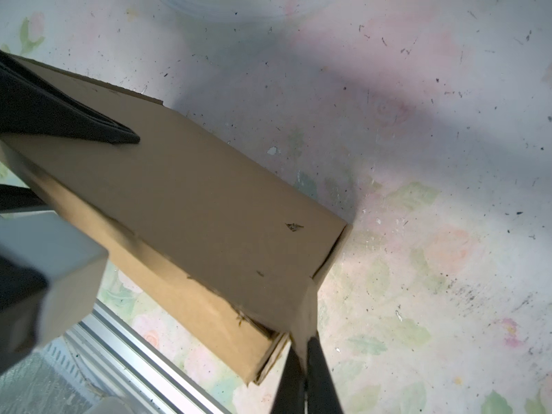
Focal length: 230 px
distance from camera to the surface at column 333, row 291, in mm? 264 millimeters.
How far back from the lens is the surface at column 439, row 306, in mm? 227 millimeters.
What's the length of the vector from the surface at column 213, row 43 to the surface at column 81, row 72, in mm? 234 millimeters.
How much distance separates the camera from the surface at column 317, row 31, in mm? 278 millimeters.
Is the surface at column 242, row 96 at less than 500 millimeters from the camera? Yes.
closer one? the surface at column 81, row 72 / the surface at column 421, row 164 The surface at column 421, row 164.
What's the depth of the surface at column 213, row 43 in this frame, in mm? 325 millimeters.
